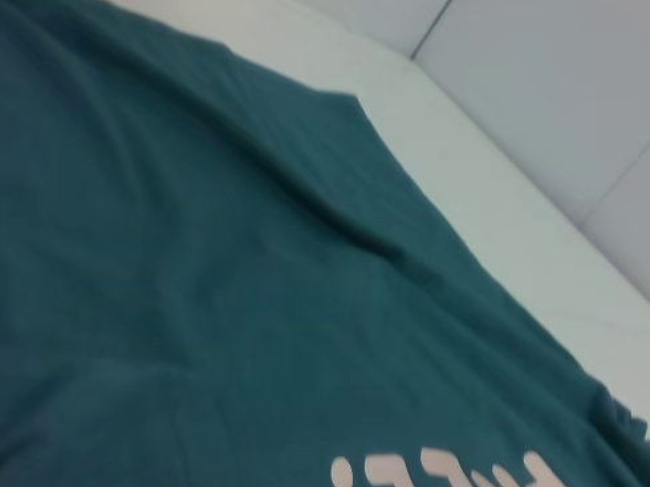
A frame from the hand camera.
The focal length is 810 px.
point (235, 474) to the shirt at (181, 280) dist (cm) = 11.7
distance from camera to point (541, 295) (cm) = 69.2
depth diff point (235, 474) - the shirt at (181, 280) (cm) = -9.1
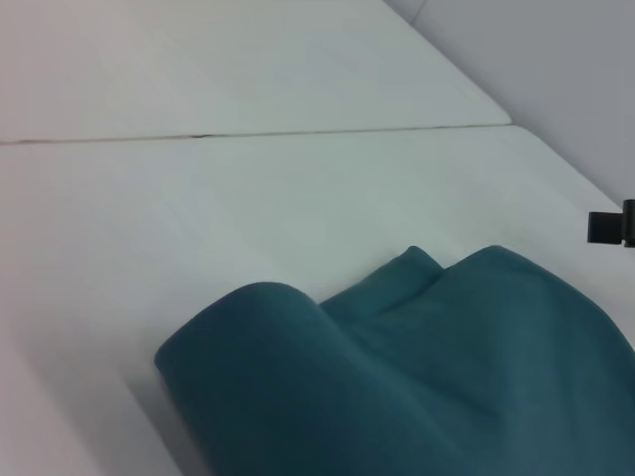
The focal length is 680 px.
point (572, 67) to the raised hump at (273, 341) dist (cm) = 62.6
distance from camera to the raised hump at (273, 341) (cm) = 23.8
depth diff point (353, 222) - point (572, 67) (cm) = -31.4
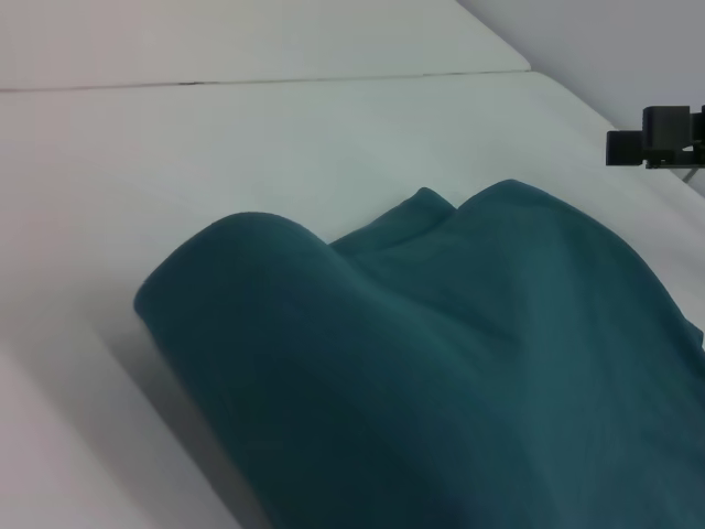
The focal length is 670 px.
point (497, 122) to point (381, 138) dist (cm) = 15.7
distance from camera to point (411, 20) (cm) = 65.1
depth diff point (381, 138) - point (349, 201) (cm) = 7.4
